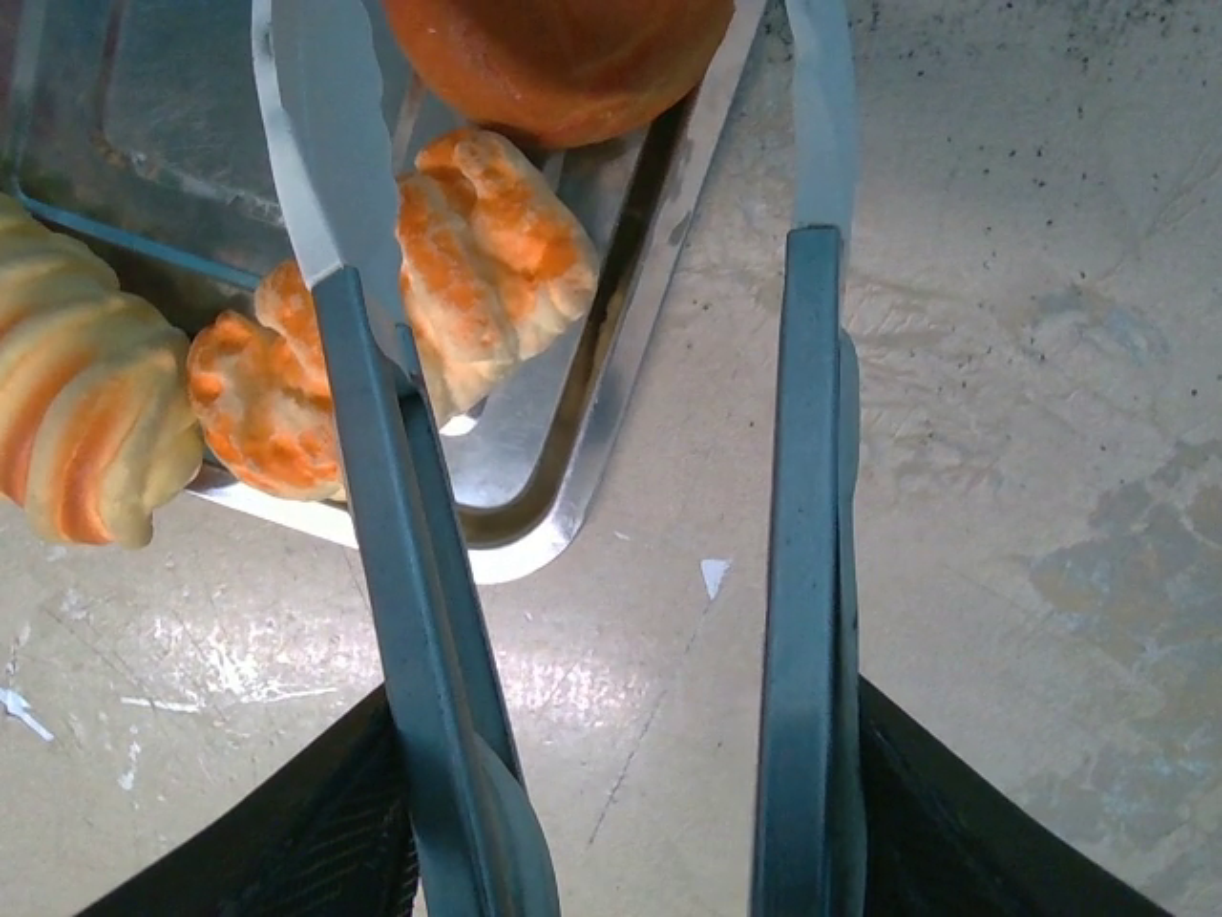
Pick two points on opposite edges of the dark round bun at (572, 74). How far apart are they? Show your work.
Real size ≈ 7.3 cm
Opposite edges: (417, 74), (703, 74)
Apparent size = 703 - 417 = 286 px
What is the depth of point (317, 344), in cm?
18.1
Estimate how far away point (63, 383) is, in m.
0.175
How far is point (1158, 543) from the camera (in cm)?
24.0
